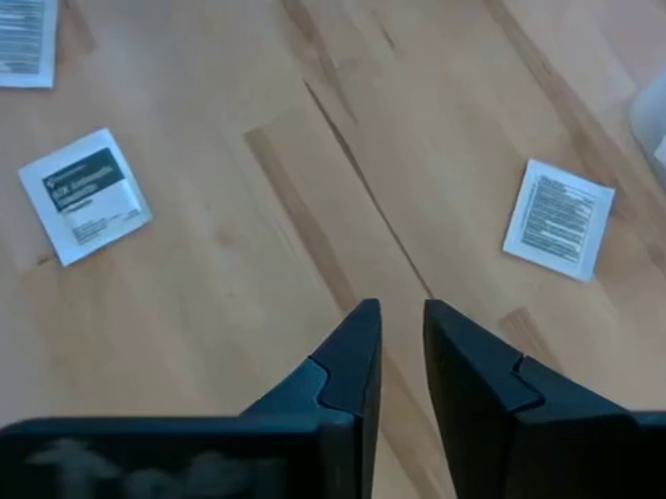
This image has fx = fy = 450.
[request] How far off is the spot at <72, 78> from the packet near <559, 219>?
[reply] 27.4 cm
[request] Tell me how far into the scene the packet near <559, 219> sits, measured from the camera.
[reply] 23.9 cm
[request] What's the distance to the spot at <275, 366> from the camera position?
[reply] 22.9 cm
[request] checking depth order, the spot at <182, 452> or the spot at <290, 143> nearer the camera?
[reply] the spot at <182, 452>
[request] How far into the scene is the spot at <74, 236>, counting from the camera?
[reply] 23.6 cm
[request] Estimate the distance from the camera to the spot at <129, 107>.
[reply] 24.8 cm
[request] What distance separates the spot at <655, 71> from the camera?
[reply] 25.5 cm
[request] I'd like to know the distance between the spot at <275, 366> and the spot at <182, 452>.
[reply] 20.1 cm
